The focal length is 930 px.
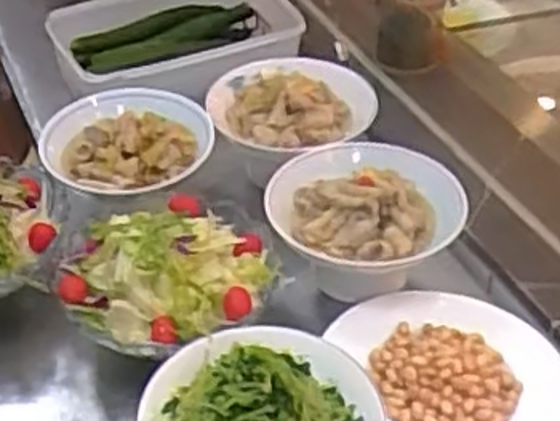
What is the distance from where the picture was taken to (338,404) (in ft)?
2.576

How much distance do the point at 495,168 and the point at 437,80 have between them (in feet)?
0.582

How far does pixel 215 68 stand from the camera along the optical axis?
122.7 cm

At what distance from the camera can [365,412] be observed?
30.86 inches

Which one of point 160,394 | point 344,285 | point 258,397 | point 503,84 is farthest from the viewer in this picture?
point 503,84

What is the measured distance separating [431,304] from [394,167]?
16.0 cm

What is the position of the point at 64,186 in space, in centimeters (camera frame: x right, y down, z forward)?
(-24.2, -2.8, 103.2)

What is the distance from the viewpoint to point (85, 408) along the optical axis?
90.6cm

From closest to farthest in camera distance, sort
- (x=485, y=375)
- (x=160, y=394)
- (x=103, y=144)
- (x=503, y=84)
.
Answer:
(x=160, y=394)
(x=485, y=375)
(x=103, y=144)
(x=503, y=84)

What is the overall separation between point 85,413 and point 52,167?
307 millimetres

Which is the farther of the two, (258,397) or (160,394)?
(160,394)

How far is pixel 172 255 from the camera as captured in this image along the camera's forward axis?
2.865 ft

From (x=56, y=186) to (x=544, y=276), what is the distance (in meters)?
0.536

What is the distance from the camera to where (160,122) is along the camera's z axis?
109.0cm

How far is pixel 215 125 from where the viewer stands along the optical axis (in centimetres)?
112.7

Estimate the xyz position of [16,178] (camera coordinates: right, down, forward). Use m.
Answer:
(-0.299, -0.037, 1.034)

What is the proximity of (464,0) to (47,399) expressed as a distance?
1.097 metres

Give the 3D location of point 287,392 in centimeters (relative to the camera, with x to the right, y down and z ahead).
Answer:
(0.6, 14.0, 71.6)

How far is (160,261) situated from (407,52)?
63.8 cm

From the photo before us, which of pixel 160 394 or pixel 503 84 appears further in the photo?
pixel 503 84

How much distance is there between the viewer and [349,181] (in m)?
1.008

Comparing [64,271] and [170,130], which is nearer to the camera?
[64,271]

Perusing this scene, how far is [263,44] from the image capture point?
1.264 m
